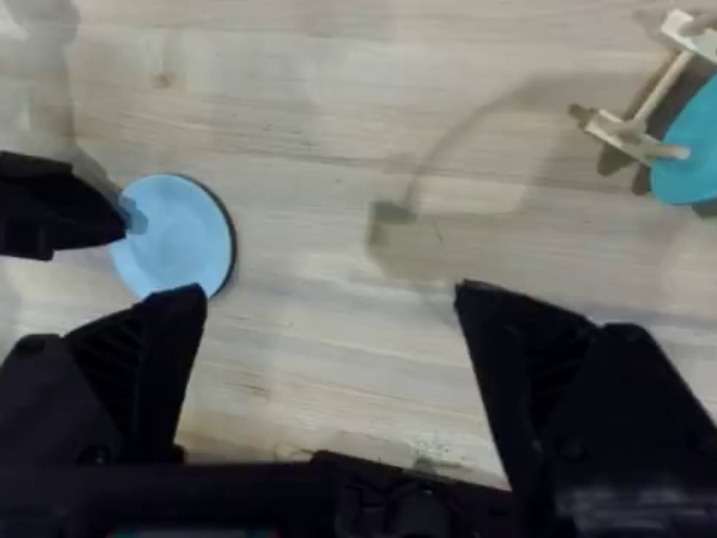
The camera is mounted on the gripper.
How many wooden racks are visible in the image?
There is one wooden rack visible.

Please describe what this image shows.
The image shows a light wooden surface viewed from above, with a light blue disc lying on the left, a blue object beside a pale wooden rack at the upper right, and black gripper parts in the foreground.

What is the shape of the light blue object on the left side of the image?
The light blue object is round.

I'd like the distance from the camera to the spot at pixel (453, 180). (Unit: cm) Digits only.
40.0

How far is the sky blue plate at (175, 236) from where the picture was taken? (Unit: cm) Digits only.
45.0

Estimate how far from the lens the spot at pixel (693, 284) is. (Unit: cm) Digits only.
38.5

